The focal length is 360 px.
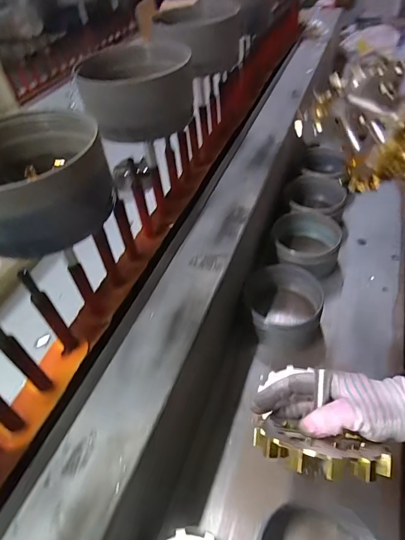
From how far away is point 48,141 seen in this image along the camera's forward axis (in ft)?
1.17

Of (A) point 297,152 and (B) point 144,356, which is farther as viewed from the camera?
(A) point 297,152

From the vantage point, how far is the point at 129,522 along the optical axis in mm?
393

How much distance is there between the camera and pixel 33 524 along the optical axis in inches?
12.65

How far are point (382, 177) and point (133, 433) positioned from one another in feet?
1.63

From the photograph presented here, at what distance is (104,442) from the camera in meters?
0.37

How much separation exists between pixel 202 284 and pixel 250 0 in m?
0.58

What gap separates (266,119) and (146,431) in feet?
2.55

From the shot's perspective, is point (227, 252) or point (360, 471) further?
point (227, 252)

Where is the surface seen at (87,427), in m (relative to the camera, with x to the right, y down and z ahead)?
(-0.121, 0.166, 0.379)

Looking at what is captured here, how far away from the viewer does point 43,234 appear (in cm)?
28.2

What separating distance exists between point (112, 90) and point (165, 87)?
0.06 m

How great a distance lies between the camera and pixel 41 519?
0.32 meters

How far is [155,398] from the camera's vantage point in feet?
1.31

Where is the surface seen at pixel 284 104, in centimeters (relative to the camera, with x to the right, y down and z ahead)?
(20.7, -41.7, 92.3)

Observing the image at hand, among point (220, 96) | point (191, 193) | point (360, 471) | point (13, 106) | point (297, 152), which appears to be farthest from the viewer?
point (297, 152)

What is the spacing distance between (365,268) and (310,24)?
4.293 ft

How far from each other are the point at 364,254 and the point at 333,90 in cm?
40.0

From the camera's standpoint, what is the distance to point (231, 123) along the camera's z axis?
829 mm

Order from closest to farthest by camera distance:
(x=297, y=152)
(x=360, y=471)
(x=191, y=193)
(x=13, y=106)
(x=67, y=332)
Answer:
(x=360, y=471) → (x=67, y=332) → (x=13, y=106) → (x=191, y=193) → (x=297, y=152)

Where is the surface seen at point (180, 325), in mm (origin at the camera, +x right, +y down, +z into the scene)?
(-28, 70, 460)

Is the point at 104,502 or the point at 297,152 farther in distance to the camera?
the point at 297,152

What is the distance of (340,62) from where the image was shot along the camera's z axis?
174.9 centimetres
